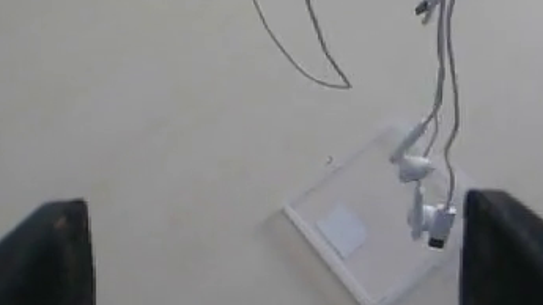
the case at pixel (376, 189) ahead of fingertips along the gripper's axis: 37.5cm
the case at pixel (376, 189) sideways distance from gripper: 7.8cm to the right
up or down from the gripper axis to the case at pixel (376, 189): down
